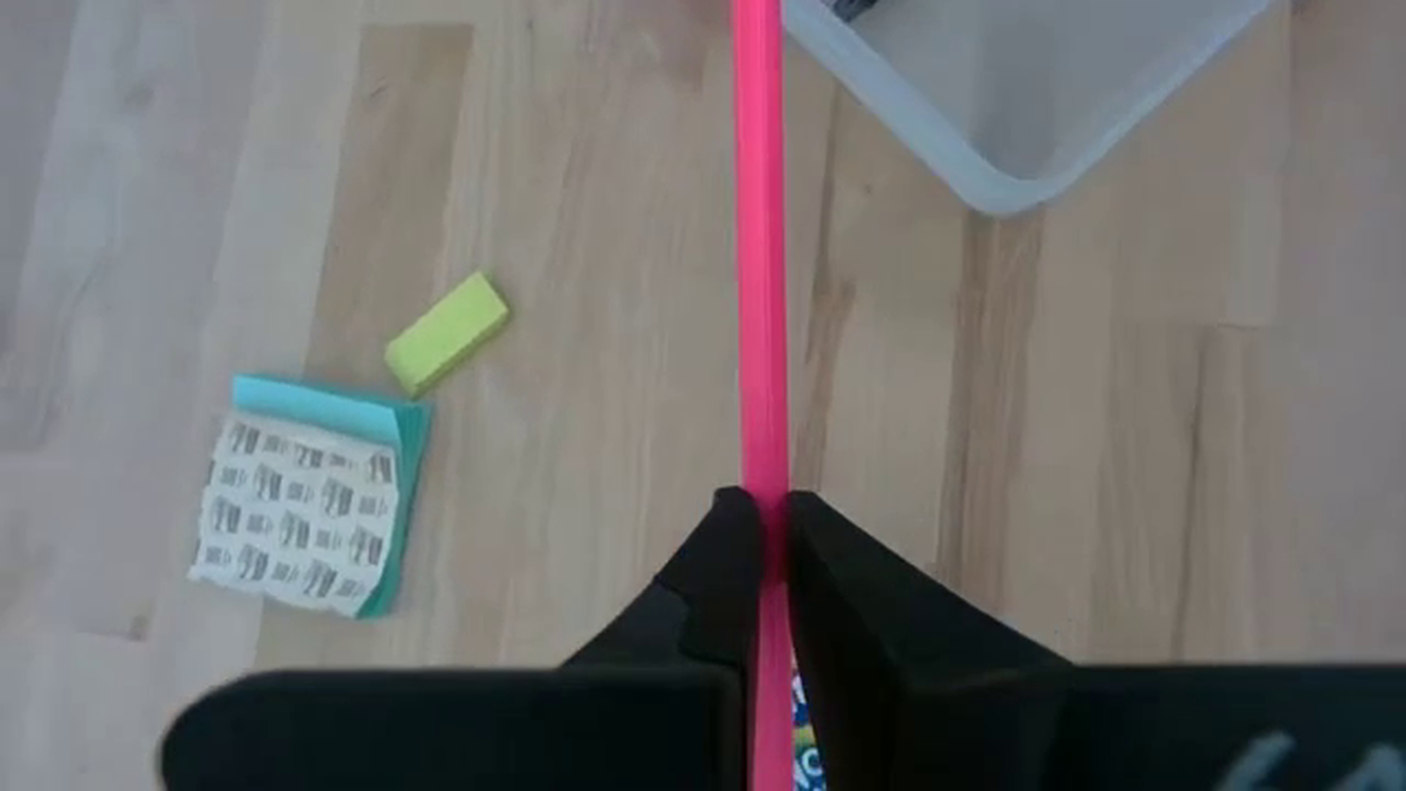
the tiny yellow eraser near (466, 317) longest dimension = 4.7 centimeters
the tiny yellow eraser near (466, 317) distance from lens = 25.1 centimeters
